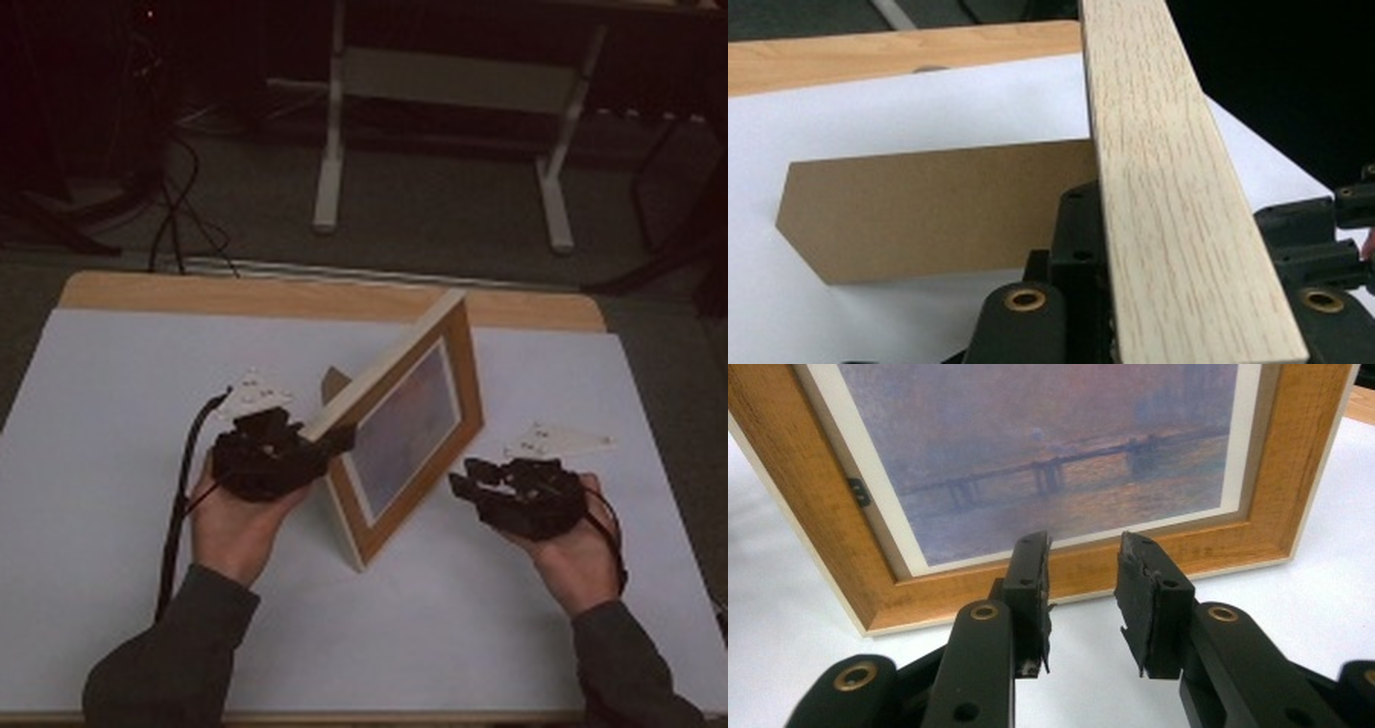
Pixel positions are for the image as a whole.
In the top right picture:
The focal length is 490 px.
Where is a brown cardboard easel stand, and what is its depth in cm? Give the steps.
Position in the image: (926, 210)
Endpoints: (933, 150), (943, 273)
Apparent span = sqrt((943 - 933)^2 + (273 - 150)^2) = 123 px
True span: about 6.2 cm
Depth = focal length * true span / apparent span = 490 * 6.2 / 123 = 24.7 cm
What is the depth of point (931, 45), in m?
0.472
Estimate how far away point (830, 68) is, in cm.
39.8
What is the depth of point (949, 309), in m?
0.257
